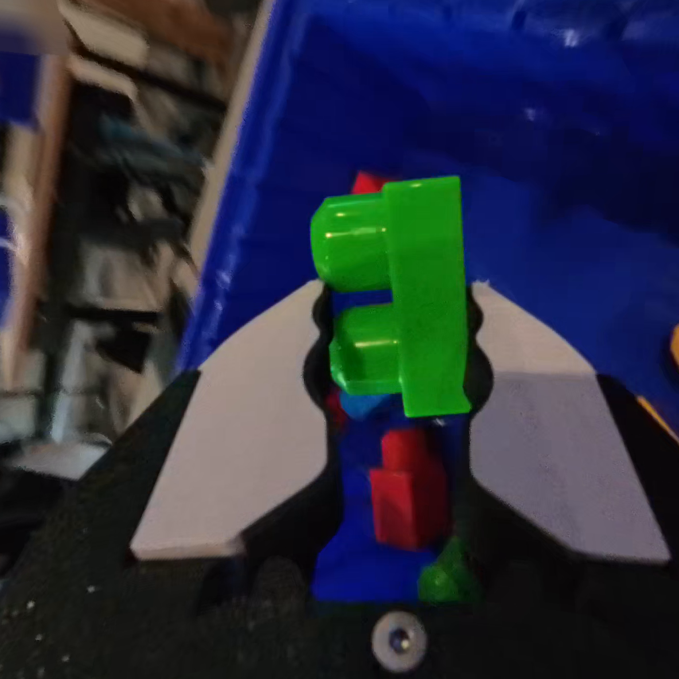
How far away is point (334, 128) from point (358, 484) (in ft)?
0.710

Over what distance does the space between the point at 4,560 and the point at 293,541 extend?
3269 millimetres

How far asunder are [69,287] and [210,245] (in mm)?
1688

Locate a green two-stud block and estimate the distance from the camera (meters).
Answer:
[404, 293], 0.118 meters

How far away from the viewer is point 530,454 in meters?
0.073

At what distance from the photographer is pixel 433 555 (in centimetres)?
25.4

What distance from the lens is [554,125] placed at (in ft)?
0.682

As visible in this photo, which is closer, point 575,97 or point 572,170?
point 575,97

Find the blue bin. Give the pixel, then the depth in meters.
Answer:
(619,79), 0.133 meters

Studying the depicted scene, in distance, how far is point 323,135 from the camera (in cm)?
25.6

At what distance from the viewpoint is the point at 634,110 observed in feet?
0.493

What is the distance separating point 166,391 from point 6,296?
1989 mm

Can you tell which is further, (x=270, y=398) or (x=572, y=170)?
(x=572, y=170)

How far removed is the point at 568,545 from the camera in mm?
61

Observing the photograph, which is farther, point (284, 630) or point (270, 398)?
point (270, 398)

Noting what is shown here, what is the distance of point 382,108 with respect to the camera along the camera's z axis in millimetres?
266

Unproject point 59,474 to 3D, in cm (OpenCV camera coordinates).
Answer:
(-163.5, 79.4, 303.1)

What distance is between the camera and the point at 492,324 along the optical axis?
0.104m

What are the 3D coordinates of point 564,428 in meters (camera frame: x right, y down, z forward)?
(0.040, 0.015, 0.078)
